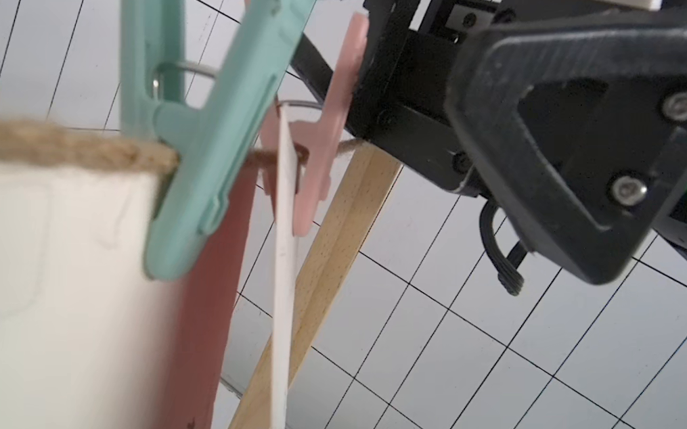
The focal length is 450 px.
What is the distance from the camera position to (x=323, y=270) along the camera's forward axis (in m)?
0.29

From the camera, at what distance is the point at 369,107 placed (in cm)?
18.8

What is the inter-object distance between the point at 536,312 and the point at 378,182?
1.378 feet

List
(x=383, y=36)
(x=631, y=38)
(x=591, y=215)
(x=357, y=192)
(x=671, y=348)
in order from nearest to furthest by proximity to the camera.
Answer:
(x=631, y=38) < (x=591, y=215) < (x=383, y=36) < (x=357, y=192) < (x=671, y=348)

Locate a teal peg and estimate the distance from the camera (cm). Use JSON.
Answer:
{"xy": [223, 139], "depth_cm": 6.6}

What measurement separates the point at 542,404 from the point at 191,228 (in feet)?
2.15

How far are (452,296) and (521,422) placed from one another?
0.554 ft

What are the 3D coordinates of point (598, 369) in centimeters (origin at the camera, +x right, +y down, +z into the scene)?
(29.0, 16.9, 61.0)

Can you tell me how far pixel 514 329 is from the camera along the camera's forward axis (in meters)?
0.62

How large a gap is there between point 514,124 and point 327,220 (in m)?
0.19

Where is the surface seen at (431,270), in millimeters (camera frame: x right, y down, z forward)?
(109, 67, 636)

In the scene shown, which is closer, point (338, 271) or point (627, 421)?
point (338, 271)

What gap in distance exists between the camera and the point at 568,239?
12.3 centimetres

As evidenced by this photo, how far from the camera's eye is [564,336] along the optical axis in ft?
2.01

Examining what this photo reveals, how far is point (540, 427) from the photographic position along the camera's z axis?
63.7cm

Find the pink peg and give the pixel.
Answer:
(323, 139)

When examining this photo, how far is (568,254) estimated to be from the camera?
125 millimetres

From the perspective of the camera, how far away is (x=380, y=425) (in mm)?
687

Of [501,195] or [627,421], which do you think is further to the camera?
[627,421]
